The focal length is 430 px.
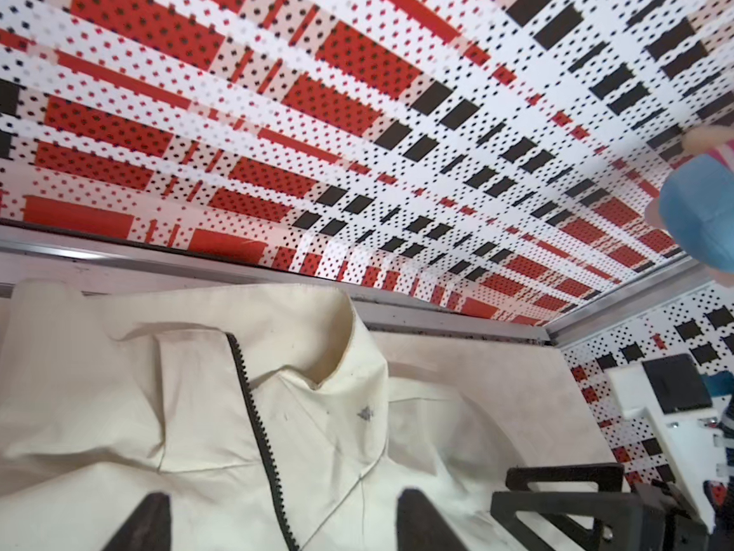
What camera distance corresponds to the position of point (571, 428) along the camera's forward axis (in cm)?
57.3

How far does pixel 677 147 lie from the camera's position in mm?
425

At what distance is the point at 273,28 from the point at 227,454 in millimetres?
205

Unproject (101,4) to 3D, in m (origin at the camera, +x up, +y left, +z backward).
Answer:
(0.112, 0.117, -0.168)

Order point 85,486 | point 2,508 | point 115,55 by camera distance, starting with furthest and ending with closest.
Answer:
point 115,55
point 85,486
point 2,508

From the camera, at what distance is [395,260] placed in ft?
1.543

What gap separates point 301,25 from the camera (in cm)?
21.3

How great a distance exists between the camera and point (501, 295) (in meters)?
0.591

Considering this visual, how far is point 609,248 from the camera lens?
1.895 feet

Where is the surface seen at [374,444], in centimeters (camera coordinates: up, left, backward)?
(-10.5, -0.3, -29.2)

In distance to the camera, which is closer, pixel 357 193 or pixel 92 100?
pixel 92 100

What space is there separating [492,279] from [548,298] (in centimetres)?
12.3

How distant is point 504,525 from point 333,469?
0.118m

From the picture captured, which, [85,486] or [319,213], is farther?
[319,213]

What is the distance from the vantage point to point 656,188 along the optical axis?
48.0cm

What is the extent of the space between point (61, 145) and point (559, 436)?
0.562 meters

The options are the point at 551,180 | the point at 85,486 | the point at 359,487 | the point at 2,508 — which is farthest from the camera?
the point at 551,180

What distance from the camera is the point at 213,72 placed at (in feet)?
0.709

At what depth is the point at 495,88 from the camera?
0.979 feet

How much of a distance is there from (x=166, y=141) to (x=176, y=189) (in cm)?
4.4

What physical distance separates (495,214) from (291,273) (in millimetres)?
204

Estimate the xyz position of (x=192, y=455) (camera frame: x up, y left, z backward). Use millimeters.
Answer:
(-83, 87, -199)

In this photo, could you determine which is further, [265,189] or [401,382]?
[401,382]
